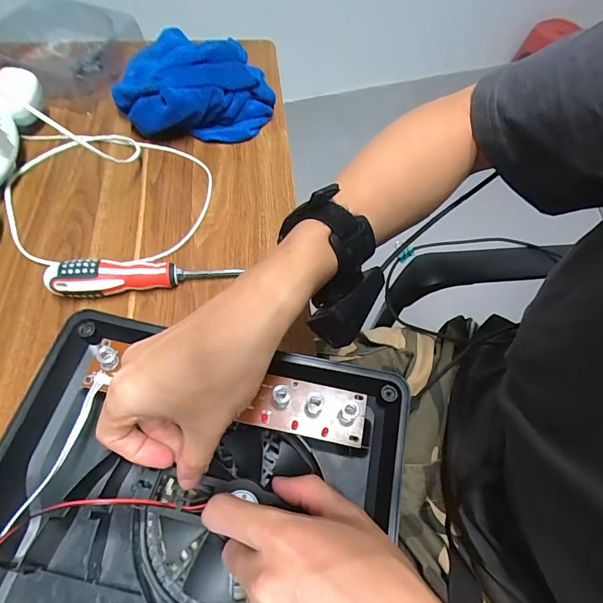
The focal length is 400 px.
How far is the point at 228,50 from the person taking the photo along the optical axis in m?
0.50

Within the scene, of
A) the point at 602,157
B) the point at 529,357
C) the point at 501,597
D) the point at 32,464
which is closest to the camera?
the point at 602,157

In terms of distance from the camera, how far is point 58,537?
274 millimetres

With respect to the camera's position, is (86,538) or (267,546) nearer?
(267,546)

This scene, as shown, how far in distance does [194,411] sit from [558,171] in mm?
297

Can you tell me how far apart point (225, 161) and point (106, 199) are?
148mm

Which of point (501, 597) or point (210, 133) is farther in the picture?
point (210, 133)

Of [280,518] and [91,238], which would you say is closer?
[280,518]

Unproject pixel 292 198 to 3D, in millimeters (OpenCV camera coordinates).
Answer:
(-10, -122, 468)

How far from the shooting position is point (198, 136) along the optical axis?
51.3 cm

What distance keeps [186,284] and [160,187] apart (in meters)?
0.15

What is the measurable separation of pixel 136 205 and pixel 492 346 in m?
0.46

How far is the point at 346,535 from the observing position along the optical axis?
0.20 metres

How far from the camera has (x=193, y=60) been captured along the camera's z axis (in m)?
0.47

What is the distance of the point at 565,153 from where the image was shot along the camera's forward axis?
27.1 centimetres

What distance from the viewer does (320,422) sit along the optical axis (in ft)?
0.95

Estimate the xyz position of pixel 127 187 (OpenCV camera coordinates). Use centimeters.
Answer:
(-20.7, -13.5, 46.9)

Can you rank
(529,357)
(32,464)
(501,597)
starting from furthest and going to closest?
(501,597) → (529,357) → (32,464)

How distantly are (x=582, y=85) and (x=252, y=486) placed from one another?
0.33 metres

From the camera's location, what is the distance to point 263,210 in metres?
0.45

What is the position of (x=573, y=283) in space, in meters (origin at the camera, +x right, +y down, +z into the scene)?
(0.205, -0.013, 0.298)

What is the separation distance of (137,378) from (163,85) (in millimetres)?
389

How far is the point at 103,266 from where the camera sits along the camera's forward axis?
371 mm
